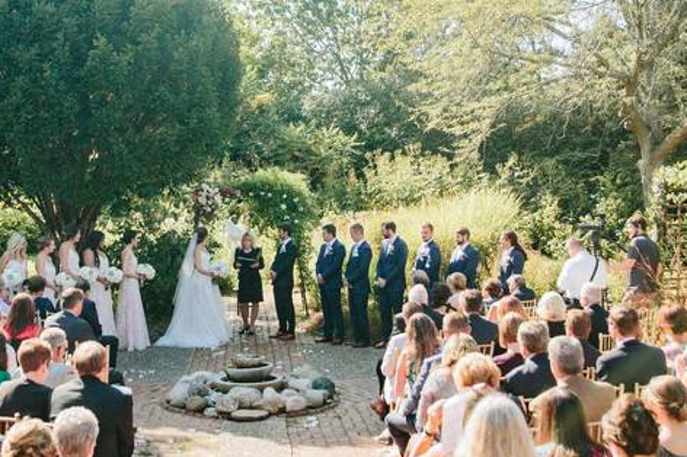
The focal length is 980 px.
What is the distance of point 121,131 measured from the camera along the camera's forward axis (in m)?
17.4

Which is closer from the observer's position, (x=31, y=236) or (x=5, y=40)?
(x=5, y=40)

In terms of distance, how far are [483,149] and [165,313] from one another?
13.9 m

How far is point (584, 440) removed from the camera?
5.00 metres

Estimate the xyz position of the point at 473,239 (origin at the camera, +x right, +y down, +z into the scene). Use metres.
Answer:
(2.57, 0.20, 20.06)

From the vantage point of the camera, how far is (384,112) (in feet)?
129

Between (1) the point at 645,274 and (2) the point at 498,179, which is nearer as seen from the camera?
(1) the point at 645,274

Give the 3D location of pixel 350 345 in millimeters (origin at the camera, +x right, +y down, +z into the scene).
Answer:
(85, 1955, 16702)

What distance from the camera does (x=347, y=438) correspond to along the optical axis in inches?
418

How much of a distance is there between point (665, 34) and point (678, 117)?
8.42 feet

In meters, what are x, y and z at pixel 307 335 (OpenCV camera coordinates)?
(-0.66, 1.90, 17.68)

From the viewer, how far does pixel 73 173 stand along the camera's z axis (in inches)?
686

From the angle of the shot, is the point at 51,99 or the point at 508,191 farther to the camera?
the point at 508,191

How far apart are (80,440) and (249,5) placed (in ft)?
151

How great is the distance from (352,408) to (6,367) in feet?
17.3

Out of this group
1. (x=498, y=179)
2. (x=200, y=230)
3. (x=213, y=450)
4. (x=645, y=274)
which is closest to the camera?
(x=213, y=450)

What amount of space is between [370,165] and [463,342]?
96.9ft

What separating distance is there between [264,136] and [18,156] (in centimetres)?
1748

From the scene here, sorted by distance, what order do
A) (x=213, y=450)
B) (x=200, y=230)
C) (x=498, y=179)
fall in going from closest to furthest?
(x=213, y=450) → (x=200, y=230) → (x=498, y=179)

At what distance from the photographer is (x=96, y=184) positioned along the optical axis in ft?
58.1

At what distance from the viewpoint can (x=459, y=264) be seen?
50.3ft

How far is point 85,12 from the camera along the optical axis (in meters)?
17.1

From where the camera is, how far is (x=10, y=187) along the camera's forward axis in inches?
745
